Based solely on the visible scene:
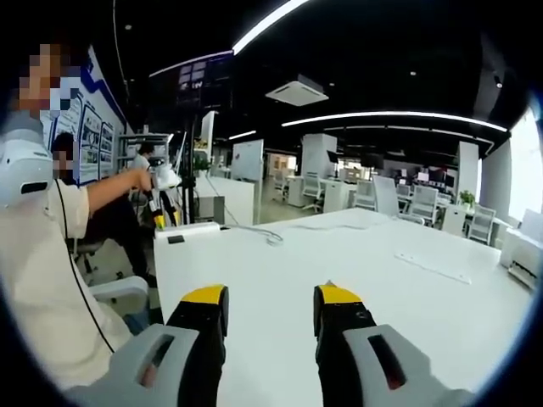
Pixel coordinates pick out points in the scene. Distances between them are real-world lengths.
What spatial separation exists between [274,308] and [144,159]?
260.1cm

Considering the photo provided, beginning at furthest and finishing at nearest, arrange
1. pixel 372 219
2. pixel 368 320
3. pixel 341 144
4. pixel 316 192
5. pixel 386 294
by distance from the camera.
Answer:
1. pixel 341 144
2. pixel 316 192
3. pixel 372 219
4. pixel 386 294
5. pixel 368 320

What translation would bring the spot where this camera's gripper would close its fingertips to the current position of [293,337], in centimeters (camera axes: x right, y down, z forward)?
(1.9, 12.6, 6.8)

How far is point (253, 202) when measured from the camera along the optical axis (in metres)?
2.24

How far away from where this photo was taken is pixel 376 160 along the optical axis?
3561 millimetres

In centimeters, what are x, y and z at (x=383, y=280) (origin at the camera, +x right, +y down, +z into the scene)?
(25.7, 17.0, 32.5)

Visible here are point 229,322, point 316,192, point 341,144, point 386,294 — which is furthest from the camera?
point 341,144

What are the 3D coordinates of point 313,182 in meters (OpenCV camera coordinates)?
(0.960, -0.526, 3.938)

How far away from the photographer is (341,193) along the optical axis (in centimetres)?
346.5

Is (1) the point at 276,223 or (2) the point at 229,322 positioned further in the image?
(1) the point at 276,223

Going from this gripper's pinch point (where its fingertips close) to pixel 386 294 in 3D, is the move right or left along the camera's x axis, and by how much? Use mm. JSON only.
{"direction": "right", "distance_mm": 221}

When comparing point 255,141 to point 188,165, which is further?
point 255,141

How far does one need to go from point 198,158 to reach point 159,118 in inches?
92.11

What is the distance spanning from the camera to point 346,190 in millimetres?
3568

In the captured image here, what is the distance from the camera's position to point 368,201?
10.413ft

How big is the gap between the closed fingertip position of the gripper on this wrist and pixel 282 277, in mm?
239

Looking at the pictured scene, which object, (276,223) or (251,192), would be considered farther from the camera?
(251,192)

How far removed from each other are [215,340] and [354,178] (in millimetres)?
5210

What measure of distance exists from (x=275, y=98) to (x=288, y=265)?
3.63 meters

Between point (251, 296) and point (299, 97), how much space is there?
359.9cm

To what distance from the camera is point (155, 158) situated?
372.4cm

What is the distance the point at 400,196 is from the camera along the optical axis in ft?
13.23

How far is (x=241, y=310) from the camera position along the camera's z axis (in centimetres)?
24.4

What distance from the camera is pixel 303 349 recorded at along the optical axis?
17.3 centimetres

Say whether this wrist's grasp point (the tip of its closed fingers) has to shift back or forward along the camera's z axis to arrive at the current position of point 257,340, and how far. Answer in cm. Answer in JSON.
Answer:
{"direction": "forward", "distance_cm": 6.0}

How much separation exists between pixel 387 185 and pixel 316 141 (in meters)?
4.20

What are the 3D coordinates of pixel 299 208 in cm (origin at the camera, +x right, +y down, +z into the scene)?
(69.9, 5.4, 441.2)
